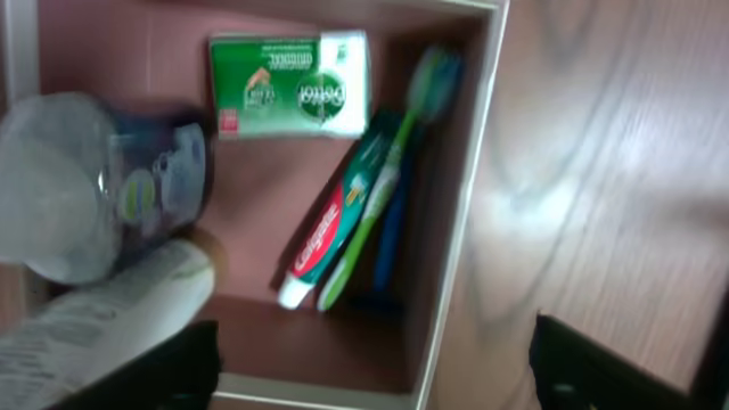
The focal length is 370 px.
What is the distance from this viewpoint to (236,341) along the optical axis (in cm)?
21.4

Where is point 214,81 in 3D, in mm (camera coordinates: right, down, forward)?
(-86, -70, 207)

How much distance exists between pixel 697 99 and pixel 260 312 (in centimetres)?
31.5

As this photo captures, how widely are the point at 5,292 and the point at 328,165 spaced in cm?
25.4

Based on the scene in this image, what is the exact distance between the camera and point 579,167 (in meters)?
0.24

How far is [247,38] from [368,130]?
0.09 metres

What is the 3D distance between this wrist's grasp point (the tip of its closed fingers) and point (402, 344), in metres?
0.15

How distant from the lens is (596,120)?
0.23m

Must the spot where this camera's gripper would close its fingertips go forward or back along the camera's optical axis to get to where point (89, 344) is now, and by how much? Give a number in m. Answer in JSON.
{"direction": "forward", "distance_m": 0.043}

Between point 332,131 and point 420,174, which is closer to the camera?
point 332,131

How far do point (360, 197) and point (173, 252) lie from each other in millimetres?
112

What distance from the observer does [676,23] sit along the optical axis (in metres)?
0.22

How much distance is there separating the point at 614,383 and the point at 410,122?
0.583 feet

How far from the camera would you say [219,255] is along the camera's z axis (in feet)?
0.82

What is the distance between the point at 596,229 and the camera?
9.91 inches

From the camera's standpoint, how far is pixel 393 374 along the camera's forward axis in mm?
207

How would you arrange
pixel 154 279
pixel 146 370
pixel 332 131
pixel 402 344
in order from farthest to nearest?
pixel 402 344, pixel 332 131, pixel 154 279, pixel 146 370

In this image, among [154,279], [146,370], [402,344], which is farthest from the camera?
[402,344]

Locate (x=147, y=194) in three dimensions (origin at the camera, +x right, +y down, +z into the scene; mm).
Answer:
(-100, -5, 167)

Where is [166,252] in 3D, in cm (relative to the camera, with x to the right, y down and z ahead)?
(-11.2, 2.6, 20.6)

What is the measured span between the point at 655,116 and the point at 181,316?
1.006 feet

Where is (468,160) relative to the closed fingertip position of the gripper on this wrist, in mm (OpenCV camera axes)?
(43, -53, 58)

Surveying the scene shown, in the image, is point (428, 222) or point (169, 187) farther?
point (428, 222)

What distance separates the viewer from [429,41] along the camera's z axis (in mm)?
208

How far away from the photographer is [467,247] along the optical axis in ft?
0.84

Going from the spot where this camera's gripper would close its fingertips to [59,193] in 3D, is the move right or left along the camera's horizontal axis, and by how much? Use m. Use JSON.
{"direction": "left", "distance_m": 0.107}

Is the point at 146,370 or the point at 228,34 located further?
the point at 228,34
